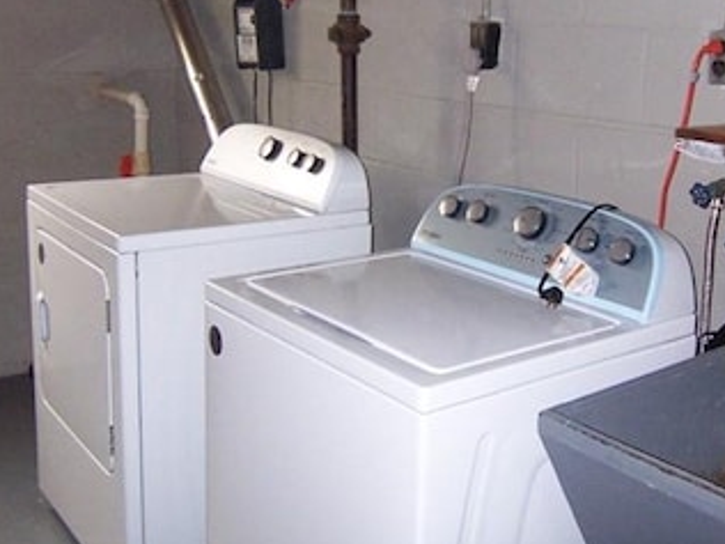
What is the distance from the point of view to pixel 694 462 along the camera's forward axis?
62.8 inches

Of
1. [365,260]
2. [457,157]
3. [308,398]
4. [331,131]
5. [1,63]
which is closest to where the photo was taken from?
[308,398]

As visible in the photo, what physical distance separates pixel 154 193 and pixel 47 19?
1461 mm

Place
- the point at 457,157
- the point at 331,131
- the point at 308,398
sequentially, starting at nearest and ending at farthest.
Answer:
the point at 308,398 → the point at 457,157 → the point at 331,131

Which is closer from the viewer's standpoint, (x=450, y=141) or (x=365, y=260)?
(x=365, y=260)

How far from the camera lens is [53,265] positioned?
8.11 ft

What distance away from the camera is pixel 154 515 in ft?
7.48

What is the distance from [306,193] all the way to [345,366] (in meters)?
0.97

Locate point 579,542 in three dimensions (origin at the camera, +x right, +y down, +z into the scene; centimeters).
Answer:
(37, 46, 163)

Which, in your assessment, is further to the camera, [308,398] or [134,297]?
[134,297]

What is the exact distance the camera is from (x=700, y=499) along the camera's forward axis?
46.3 inches

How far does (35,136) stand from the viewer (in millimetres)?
3688

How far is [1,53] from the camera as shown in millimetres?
3562

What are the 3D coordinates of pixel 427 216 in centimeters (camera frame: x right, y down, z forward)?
(14, -12, 205)

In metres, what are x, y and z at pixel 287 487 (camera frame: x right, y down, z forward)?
(-0.13, 0.37, 1.67)

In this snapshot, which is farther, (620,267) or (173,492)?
(173,492)

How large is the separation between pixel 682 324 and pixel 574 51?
2.50ft

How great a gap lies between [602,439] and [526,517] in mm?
289

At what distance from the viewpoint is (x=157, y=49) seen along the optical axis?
3.86 meters

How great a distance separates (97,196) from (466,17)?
1.07 meters

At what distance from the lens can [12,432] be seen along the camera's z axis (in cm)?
339

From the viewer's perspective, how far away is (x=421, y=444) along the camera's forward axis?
4.51 ft

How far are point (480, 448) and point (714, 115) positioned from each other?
0.88 metres
